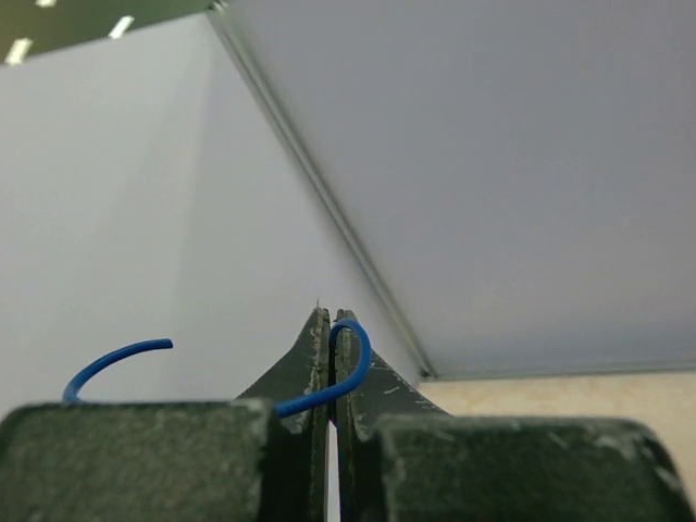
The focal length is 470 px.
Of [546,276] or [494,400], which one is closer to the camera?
[546,276]

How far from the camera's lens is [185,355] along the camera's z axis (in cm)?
74.2

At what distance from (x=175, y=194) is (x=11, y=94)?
0.860 feet

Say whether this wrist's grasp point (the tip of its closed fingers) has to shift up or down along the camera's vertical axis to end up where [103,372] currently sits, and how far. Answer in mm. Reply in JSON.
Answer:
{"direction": "down", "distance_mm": 138}

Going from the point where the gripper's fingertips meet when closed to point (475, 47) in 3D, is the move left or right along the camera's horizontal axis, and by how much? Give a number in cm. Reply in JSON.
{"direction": "right", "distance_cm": 20.6}

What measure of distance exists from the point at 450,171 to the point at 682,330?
49.1 cm

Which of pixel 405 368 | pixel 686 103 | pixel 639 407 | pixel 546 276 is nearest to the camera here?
pixel 686 103

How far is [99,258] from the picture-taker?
0.672 meters

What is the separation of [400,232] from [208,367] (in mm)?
481

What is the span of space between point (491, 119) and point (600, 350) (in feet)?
1.661

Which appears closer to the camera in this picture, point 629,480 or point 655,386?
point 629,480

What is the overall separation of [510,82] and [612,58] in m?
0.141

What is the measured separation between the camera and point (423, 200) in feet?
3.093

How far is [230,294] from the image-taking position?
0.827m

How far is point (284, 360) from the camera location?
0.326ft

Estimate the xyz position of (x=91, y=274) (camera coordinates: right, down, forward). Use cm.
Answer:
(-36.8, 1.9, 66.1)

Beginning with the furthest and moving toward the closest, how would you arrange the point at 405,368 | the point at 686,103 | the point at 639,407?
the point at 405,368 → the point at 639,407 → the point at 686,103

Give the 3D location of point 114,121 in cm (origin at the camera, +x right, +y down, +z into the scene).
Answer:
(-37.1, -22.2, 73.0)

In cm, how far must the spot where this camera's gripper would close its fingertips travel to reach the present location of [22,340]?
60.1

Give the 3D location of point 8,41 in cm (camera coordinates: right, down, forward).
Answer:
(-175.0, -112.9, 233.8)

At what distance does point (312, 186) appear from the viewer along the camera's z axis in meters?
1.037

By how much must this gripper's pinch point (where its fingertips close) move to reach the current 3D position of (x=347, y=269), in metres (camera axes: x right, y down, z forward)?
(0.002, -0.001, 0.920)

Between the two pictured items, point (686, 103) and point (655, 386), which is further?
point (655, 386)

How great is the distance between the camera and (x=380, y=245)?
105.6 cm

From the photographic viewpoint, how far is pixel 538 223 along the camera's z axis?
85.3 centimetres

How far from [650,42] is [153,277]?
30.99 inches

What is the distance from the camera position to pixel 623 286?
2.760 feet
